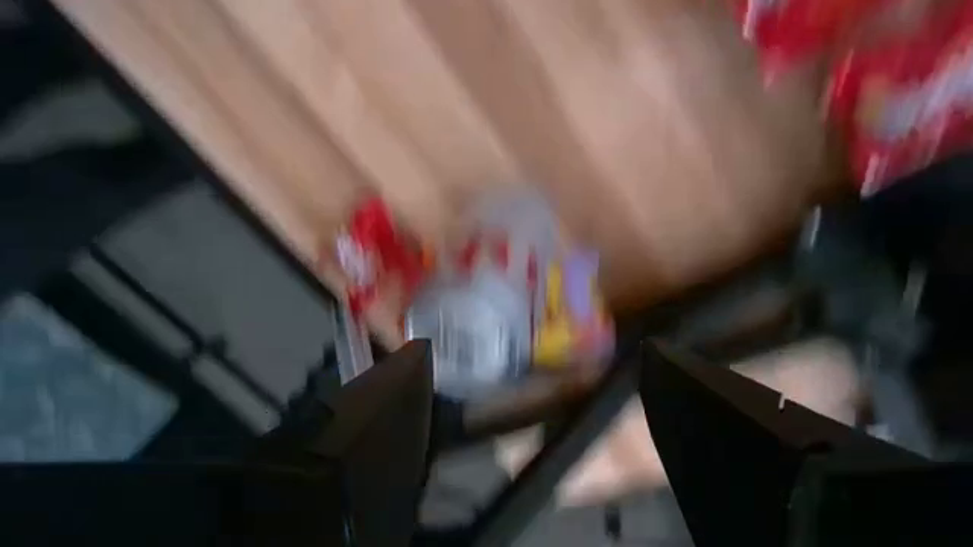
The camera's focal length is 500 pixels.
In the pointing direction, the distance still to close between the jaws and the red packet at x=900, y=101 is 5.3 inches.
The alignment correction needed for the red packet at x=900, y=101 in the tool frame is 6.6 inches to the right and 2.0 inches up.
